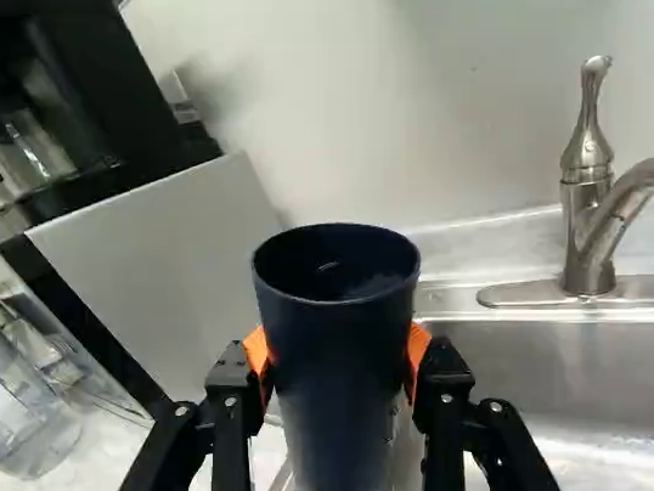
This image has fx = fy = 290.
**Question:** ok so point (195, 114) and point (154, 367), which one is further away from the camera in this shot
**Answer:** Point (195, 114).

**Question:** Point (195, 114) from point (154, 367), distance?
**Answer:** Around 413 mm.

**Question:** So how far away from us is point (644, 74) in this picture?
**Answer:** Around 332 mm.

